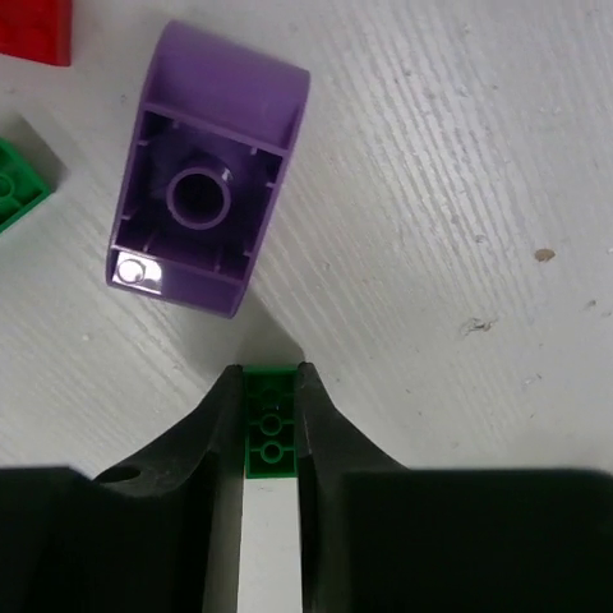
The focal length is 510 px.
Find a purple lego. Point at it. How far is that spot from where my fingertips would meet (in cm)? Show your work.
Where the fingertips would meet: pixel (273, 375), depth ≈ 14.9 cm
Purple lego: pixel (221, 107), depth ≈ 10.1 cm
Ahead = object depth − fingertip depth = 10.1 − 14.9 = -4.8 cm
Right of the fingertips ≈ -0.9 cm
Down from the fingertips ≈ -6.0 cm
Straight-line distance = √(ahead² + right² + down²) = √((-4.8)² + (-0.9)² + (-6.0)²) = 7.7 cm
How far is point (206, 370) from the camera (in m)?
0.150
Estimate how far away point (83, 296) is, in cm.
13.6
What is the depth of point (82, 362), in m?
0.145
